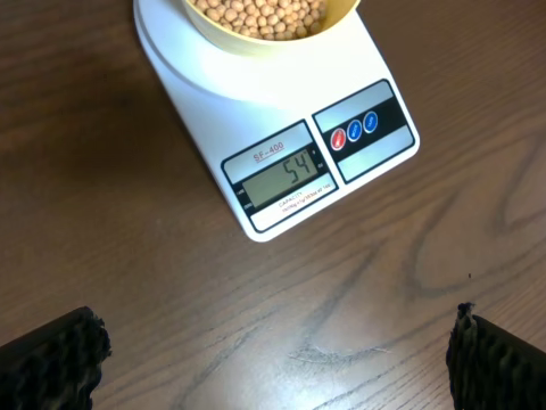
[INFO] true distance the point at (300, 141) to the point at (466, 257): 6.6 inches
[INFO] the point at (208, 394) / the point at (340, 35) distance: 10.5 inches
[INFO] the point at (348, 160) observed depth: 10.4 inches
[INFO] the point at (466, 257) camera range: 11.5 inches
